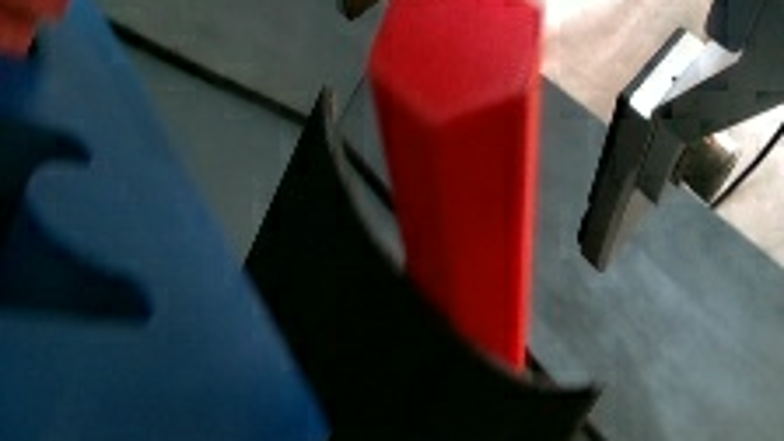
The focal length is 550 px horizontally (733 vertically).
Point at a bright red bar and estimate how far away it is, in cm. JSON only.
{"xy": [456, 61], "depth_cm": 11.8}
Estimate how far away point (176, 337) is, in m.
0.093
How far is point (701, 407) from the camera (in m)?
0.356
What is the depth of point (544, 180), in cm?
46.7
